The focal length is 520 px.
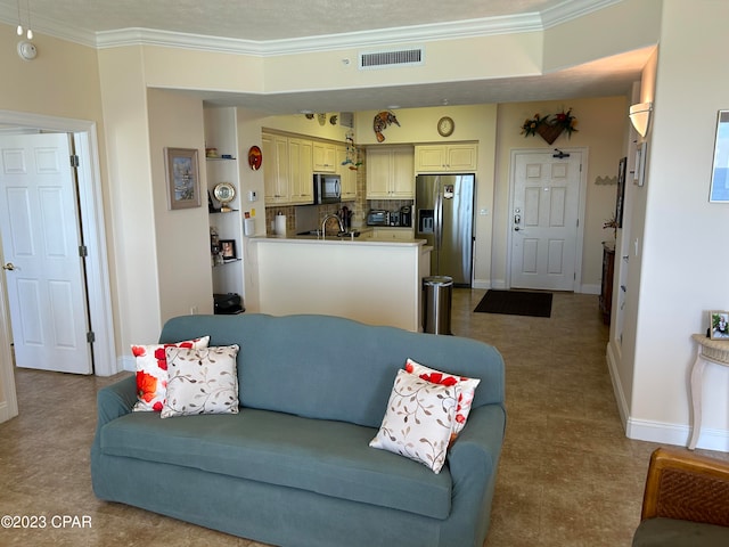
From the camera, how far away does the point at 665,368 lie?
3156mm

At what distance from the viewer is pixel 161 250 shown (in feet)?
14.4

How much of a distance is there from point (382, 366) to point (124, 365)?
3015mm

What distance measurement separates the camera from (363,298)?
209 inches

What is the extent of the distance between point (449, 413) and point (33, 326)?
404 centimetres

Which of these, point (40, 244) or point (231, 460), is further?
point (40, 244)

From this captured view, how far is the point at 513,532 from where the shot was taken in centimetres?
240

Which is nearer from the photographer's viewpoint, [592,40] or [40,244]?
[592,40]

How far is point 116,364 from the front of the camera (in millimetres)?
4531

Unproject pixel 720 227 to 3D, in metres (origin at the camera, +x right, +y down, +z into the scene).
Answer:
(2.02, -0.26, 2.95)

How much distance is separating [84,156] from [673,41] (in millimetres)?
4195

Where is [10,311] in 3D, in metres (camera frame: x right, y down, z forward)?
(-3.12, 0.34, 4.58)

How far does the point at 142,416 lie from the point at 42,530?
66 cm

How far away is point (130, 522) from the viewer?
8.19ft

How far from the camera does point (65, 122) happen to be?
3.99 metres

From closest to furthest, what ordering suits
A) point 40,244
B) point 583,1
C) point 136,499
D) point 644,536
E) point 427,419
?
point 644,536 < point 427,419 < point 136,499 < point 583,1 < point 40,244

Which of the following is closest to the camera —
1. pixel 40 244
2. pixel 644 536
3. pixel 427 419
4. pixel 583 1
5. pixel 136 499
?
pixel 644 536

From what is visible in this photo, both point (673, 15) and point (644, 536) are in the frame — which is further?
point (673, 15)

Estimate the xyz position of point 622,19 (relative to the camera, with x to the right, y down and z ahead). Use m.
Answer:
(1.58, -1.56, 3.19)

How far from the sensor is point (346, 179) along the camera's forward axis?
318 inches

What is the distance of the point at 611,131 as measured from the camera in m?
7.24

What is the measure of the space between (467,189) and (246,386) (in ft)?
18.9

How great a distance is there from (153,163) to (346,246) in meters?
1.97
